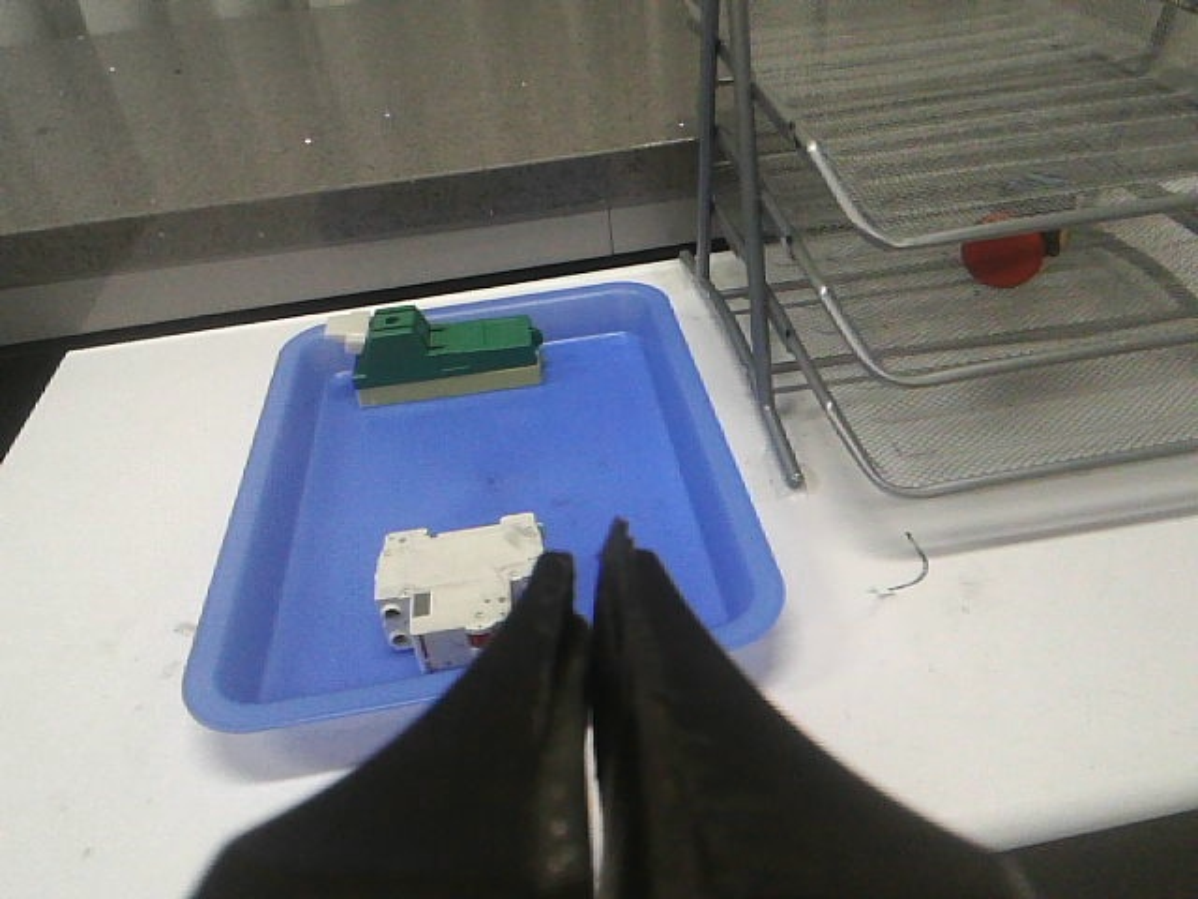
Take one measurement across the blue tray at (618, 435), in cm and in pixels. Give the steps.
True span: about 25.6 cm
Edge pixels: (225, 540), (727, 451)
Apparent span = sqrt((727 - 225)^2 + (540 - 451)^2) = 510 px
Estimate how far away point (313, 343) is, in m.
0.610
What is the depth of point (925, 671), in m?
0.394
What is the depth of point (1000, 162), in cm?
43.6
